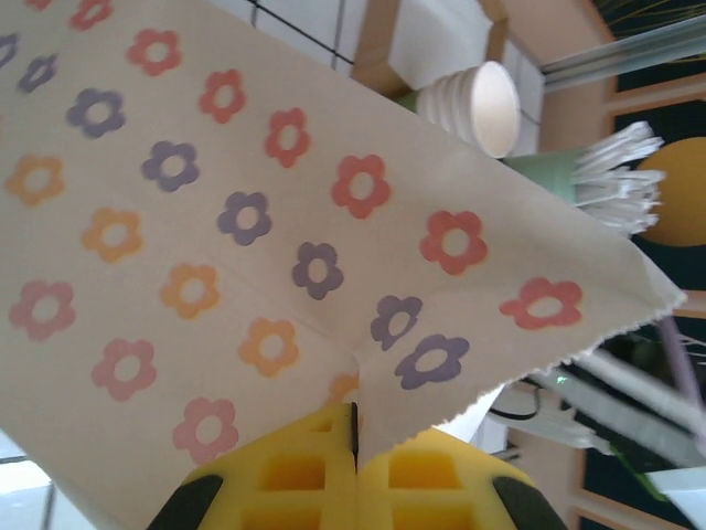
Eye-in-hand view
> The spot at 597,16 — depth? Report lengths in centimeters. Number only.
70.2
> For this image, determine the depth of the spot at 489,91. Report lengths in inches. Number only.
16.6
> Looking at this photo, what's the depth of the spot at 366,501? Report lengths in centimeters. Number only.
5.8
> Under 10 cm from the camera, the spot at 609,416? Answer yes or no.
No
